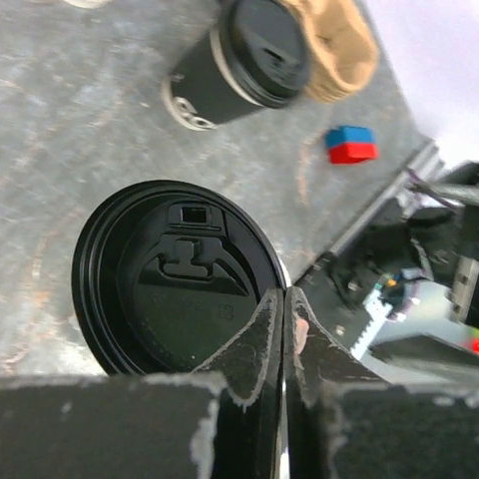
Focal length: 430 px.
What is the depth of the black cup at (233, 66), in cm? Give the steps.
Physical size ≈ 8.2 cm
Opposite edges: (199, 39), (285, 106)
Size in pixels = √((285 - 199)² + (106 - 39)²) = 109 px
Distance from the camera = focal length × physical size / size in pixels = 430 × 8.2 / 109 = 32.3 cm
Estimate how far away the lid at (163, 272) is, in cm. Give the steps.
Physical size ≈ 7.9 cm
Opposite edges: (86, 338), (240, 208)
Size in pixels = √((240 - 86)² + (338 - 208)²) = 202 px
Distance from the camera = focal length × physical size / size in pixels = 430 × 7.9 / 202 = 16.8 cm
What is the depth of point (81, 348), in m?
0.309
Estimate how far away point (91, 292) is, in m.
0.169
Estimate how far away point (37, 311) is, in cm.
29.3
